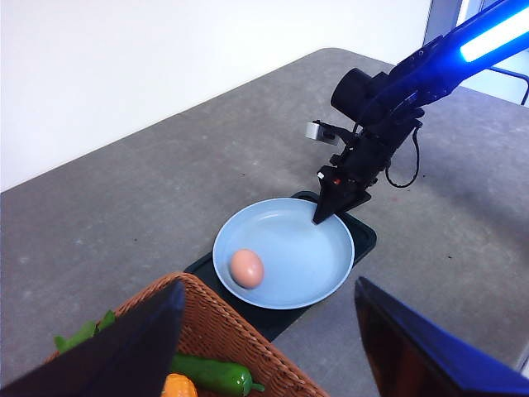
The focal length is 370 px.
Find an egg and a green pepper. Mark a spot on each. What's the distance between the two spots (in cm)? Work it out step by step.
Egg: at (246, 268), depth ≈ 50.4 cm
Green pepper: at (211, 375), depth ≈ 39.7 cm
Difference across the image ≈ 9.6 cm
Depth difference = 50.4 − 39.7 = 10.7 cm
Total distance = √(difference across the image² + depth difference²) = √(9.6² + 10.7²) = 14.4 cm
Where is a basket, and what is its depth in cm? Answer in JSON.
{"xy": [216, 323], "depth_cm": 44.2}
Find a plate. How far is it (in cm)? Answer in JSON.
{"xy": [306, 249], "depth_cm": 57.0}
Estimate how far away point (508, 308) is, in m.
0.49
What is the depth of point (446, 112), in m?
0.86
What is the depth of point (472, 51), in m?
0.39
